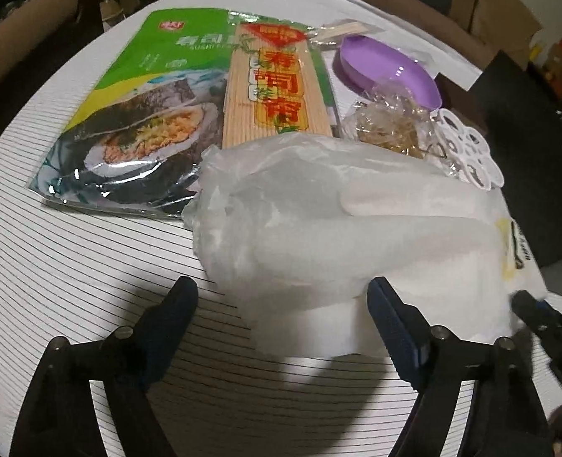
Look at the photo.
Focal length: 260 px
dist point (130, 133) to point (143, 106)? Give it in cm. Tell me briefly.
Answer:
That's roughly 2.9 centimeters.
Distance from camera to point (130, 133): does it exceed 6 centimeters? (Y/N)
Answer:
Y
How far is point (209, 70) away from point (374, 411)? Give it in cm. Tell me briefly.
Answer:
My estimate is 27.6 centimeters.
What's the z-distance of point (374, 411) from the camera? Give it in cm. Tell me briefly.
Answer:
11.5 centimeters.
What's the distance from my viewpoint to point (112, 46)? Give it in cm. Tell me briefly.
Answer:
Looks like 18.5 centimeters.
